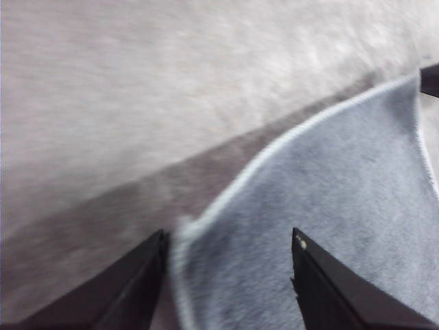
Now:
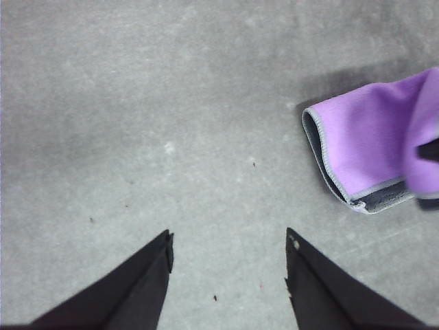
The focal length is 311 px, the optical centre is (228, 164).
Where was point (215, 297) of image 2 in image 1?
out of view
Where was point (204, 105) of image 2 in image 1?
out of view
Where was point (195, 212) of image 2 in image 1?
out of view
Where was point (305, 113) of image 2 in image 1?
out of view
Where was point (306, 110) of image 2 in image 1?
out of view
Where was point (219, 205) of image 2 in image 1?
out of view
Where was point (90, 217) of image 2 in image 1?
out of view
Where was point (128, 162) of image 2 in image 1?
out of view
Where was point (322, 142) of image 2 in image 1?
out of view
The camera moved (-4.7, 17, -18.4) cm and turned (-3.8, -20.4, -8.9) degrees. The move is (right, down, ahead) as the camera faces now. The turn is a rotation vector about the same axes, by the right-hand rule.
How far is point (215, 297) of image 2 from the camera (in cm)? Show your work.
Match in image 1: out of view, so can't triangulate
Depth by eye ≈ 28.0 cm
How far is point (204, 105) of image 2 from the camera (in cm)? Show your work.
Match in image 1: out of view, so can't triangulate
Depth by eye ≈ 28.9 cm
